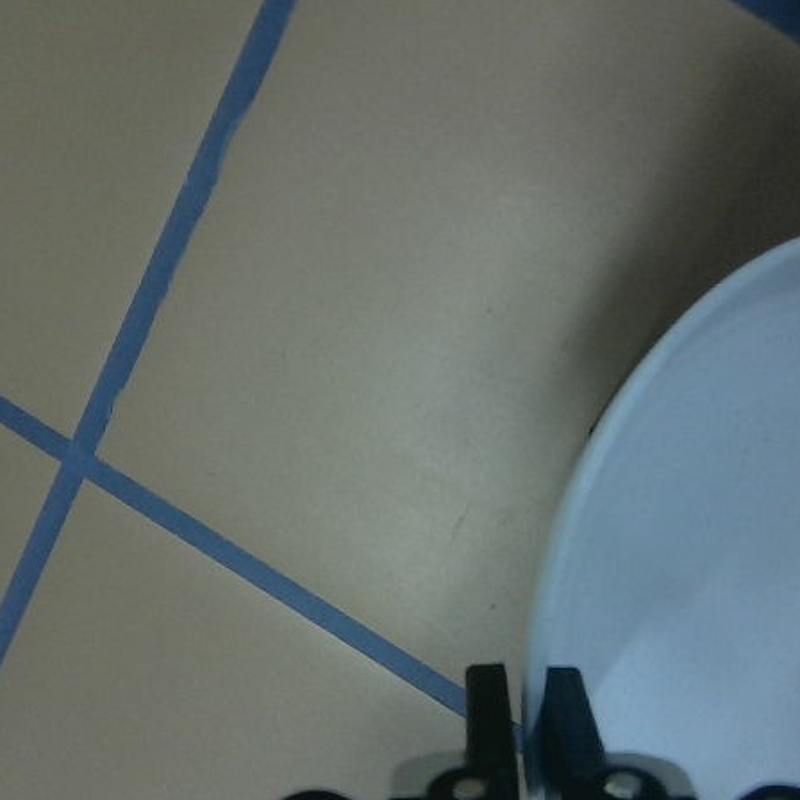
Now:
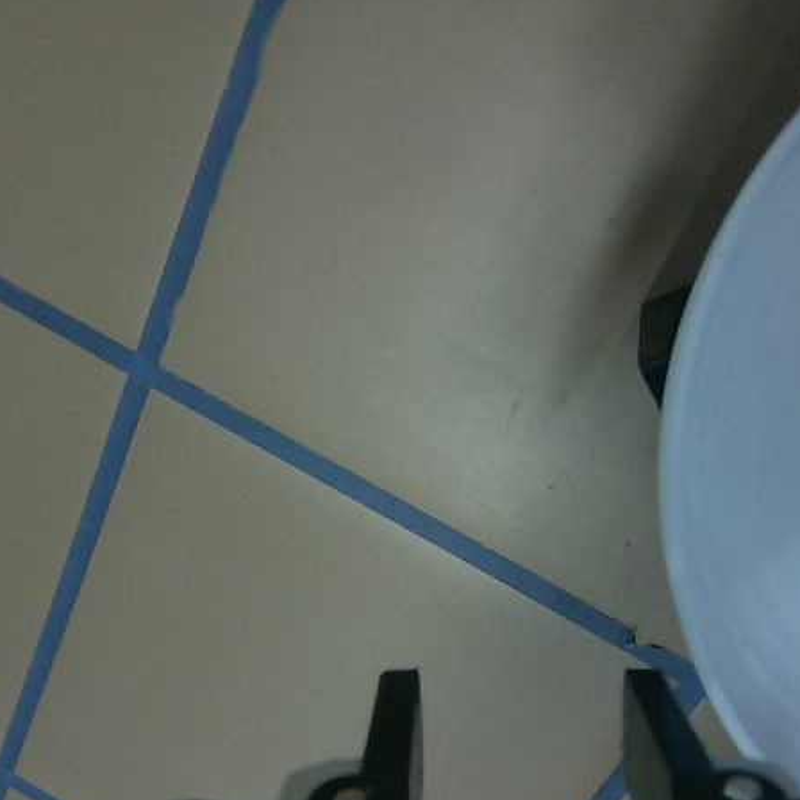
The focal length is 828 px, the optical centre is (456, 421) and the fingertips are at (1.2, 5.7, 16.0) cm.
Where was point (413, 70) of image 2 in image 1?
[375, 182]
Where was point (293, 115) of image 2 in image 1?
[251, 216]
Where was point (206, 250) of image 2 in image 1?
[152, 344]
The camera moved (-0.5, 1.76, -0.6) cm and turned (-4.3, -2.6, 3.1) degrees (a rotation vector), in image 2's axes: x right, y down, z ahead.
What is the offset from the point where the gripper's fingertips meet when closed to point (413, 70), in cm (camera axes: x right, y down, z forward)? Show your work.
Match in image 1: (375, 182)
Lens distortion: small
Corrected for the turn = (375, 182) rotated by (4.3, 2.6, -3.1) degrees = (396, 118)
Shift in y = 118 - 70 = 48 px
Pixels from centre = 118 - 421 = -303 px
Depth = (focal length * move down - pixels from centre * move ahead) / shift = (828 * 1.76 - (-303) * (-0.6)) / 48 = (1457.28 - 181.8) / 48 = 1275.48 / 48 = 26.6 cm
Right of the camera = (x - centre x) * depth / focal length = (413 - 456) * 26.6 / 828 = -1.4 cm
Down from the camera = (y - centre y) * depth / focal length = (70 - 421) * 26.6 / 828 = -11.3 cm
From the fingertips = (right, down, depth) - fingertips = (-1.4, -11.3, 26.6) - (1.2, 5.7, 16.0) = (-2.6, -17.0, 10.6) cm
Between the fingers? no
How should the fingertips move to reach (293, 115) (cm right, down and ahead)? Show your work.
Match in image 1: (251, 216)
Lens distortion: small
Corrected for the turn = (251, 216) rotated by (4.3, 2.6, -3.1) degrees = (274, 162)
Shift in y = 162 - 115 = 47 px
Pixels from centre = 162 - 421 = -259 px
Depth = (focal length * move down - pixels from centre * move ahead) / shift = (828 * 1.76 - (-259) * (-0.6)) / 47 = (1457.28 - 155.4) / 47 = 1301.88 / 47 = 27.7 cm
Right of the camera = (x - centre x) * depth / focal length = (293 - 456) * 27.7 / 828 = -5.5 cm
Down from the camera = (y - centre y) * depth / focal length = (115 - 421) * 27.7 / 828 = -10.2 cm
From the fingertips = (right, down, depth) - fingertips = (-5.5, -10.2, 27.7) - (1.2, 5.7, 16.0) = (-6.7, -15.9, 11.7) cm
Between the fingers? no
